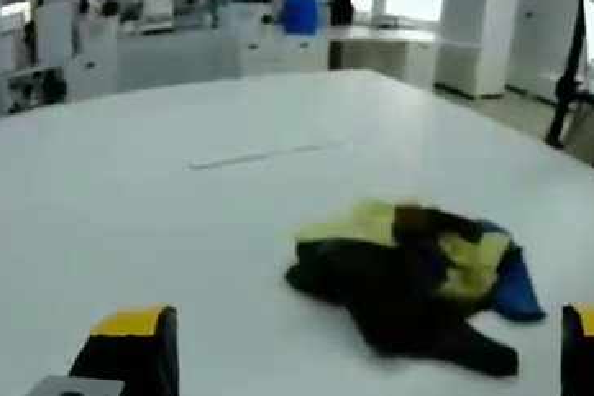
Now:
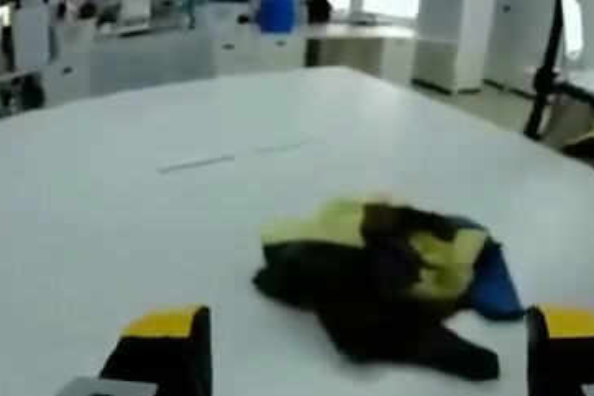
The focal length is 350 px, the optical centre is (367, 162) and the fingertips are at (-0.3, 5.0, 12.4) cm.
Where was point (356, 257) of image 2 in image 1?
[389, 256]
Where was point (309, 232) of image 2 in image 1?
[342, 231]
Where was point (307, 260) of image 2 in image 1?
[340, 258]
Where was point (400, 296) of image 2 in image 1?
[428, 295]
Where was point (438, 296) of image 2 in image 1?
[464, 295]
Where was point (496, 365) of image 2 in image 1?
[515, 362]
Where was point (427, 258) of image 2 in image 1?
[454, 259]
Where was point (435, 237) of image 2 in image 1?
[463, 239]
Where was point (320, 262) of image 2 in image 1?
[353, 260]
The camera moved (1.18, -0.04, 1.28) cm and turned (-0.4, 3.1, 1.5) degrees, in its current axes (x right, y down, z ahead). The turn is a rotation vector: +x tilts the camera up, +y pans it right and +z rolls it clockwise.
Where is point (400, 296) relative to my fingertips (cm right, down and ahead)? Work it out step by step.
In image 1: (428, 295)
Lens distortion: too large to triangulate
Estimated depth ~ 26.5 cm
Right of the camera ~ 2.6 cm
Down from the camera ~ 10.8 cm
Offset = (right, down, depth) - fingertips = (2.6, 10.8, 26.5) - (-0.3, 5.0, 12.4) = (2.9, 5.8, 14.1) cm
If I closed now, would that point be between the fingertips? no
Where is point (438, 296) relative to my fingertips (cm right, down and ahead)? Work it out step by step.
In image 1: (464, 295)
Lens distortion: too large to triangulate
Estimated depth ~ 28.0 cm
Right of the camera ~ 6.1 cm
Down from the camera ~ 11.5 cm
Offset = (right, down, depth) - fingertips = (6.1, 11.5, 28.0) - (-0.3, 5.0, 12.4) = (6.4, 6.5, 15.6) cm
If I closed now, would that point be between the fingertips? no
